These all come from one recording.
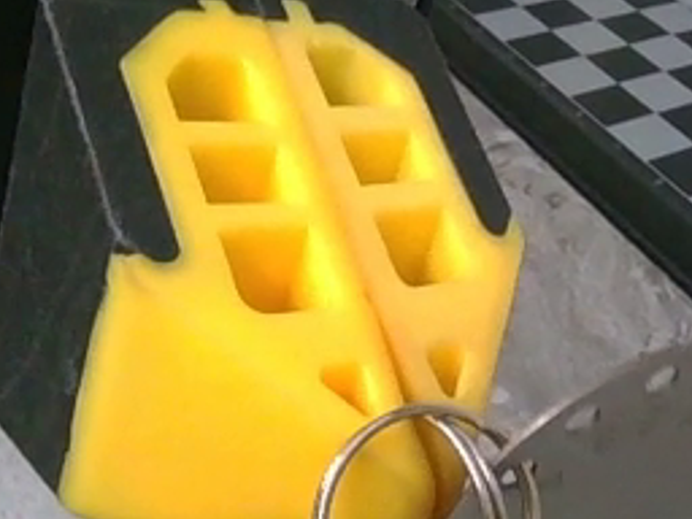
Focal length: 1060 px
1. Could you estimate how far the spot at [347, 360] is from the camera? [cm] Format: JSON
{"estimate_cm": 10.9}
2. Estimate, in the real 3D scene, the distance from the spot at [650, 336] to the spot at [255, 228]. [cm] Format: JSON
{"estimate_cm": 47.3}
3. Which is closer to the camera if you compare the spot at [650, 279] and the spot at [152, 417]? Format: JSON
{"estimate": "spot at [152, 417]"}
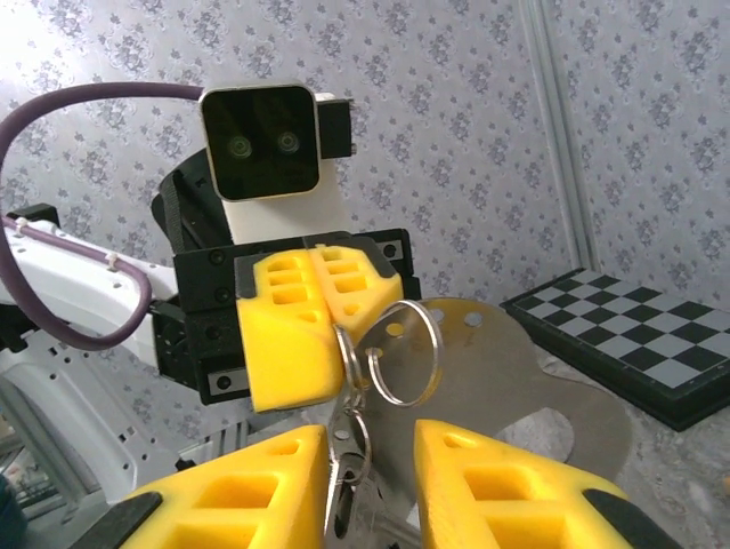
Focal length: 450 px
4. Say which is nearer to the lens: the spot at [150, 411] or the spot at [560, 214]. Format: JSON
{"estimate": "spot at [150, 411]"}
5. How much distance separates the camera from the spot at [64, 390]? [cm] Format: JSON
{"estimate_cm": 40.8}
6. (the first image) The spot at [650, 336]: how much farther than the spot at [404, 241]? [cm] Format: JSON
{"estimate_cm": 42.7}
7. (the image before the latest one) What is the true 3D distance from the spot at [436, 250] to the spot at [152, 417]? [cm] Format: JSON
{"estimate_cm": 3.8}
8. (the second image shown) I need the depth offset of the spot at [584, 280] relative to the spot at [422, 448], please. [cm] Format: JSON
{"estimate_cm": 70.3}
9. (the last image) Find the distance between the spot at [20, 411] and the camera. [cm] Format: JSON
{"estimate_cm": 64.0}
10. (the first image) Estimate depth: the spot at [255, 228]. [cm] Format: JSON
{"estimate_cm": 11.3}
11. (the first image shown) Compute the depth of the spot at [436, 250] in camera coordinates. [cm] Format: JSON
{"estimate_cm": 12.7}
